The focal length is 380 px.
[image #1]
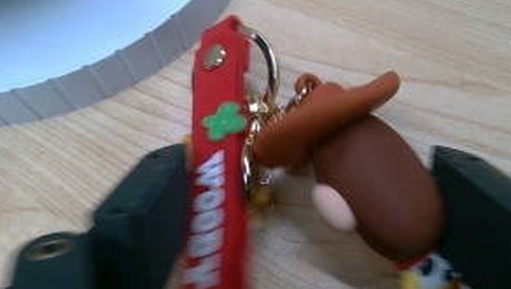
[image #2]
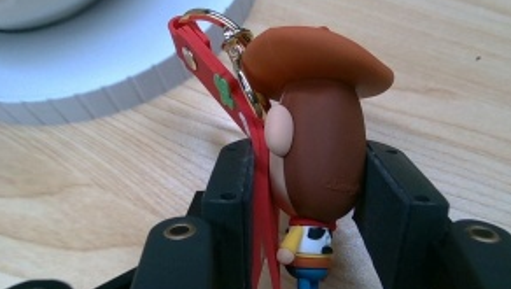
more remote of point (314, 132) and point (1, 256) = point (1, 256)
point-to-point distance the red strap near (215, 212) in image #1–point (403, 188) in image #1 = 3.9 cm
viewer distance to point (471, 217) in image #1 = 6.8 cm
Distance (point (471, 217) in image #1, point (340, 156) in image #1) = 2.7 cm
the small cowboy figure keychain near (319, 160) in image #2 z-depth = 8.4 cm
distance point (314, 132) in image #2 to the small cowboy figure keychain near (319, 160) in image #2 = 0.6 cm
